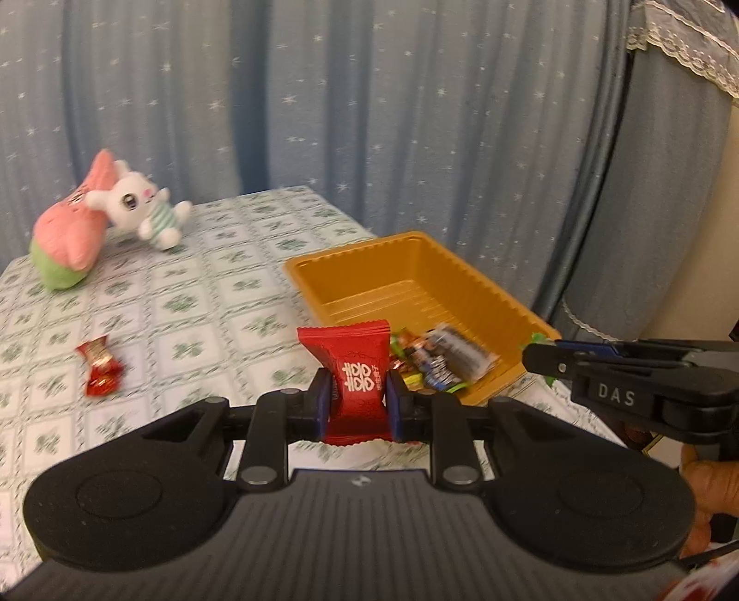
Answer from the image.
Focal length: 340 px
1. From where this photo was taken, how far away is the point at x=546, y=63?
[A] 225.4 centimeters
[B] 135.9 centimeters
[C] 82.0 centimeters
C
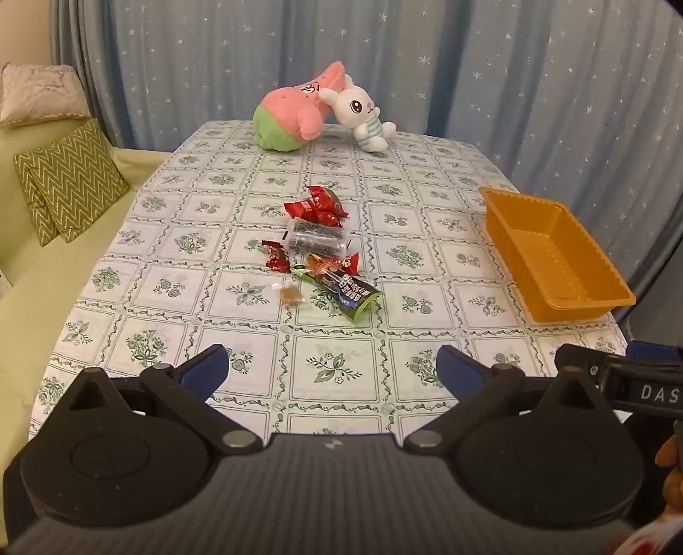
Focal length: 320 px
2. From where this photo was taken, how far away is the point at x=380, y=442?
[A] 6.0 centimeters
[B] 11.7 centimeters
A
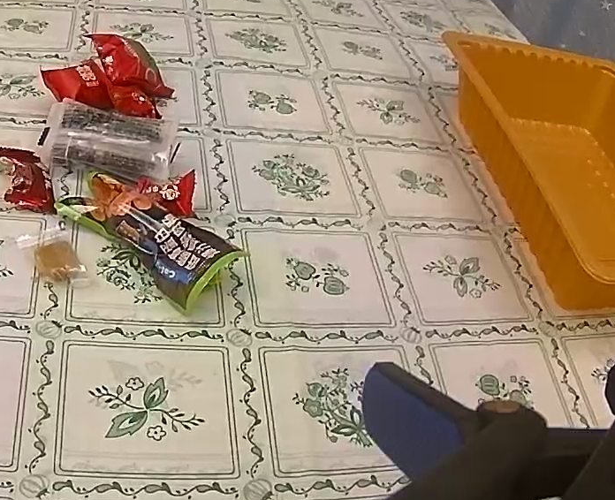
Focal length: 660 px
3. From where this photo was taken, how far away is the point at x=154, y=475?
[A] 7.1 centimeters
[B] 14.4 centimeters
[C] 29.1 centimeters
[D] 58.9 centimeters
C
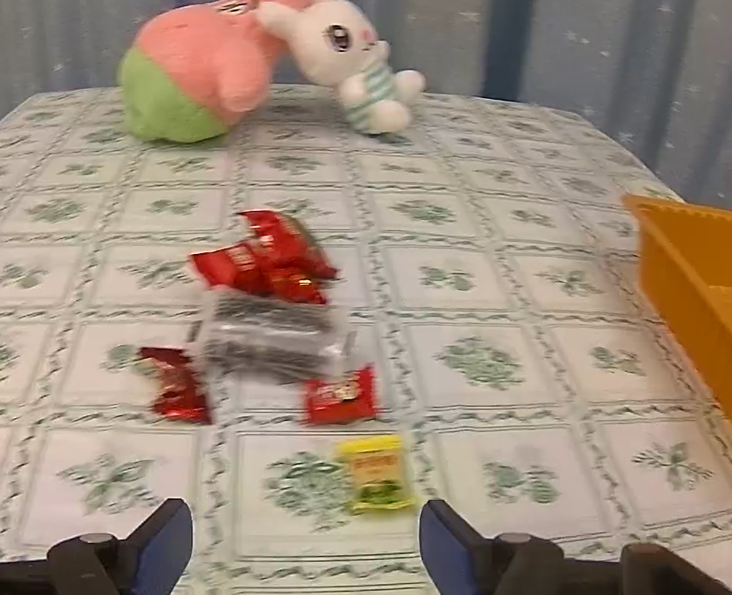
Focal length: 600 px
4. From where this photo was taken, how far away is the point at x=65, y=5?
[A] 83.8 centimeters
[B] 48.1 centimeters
A
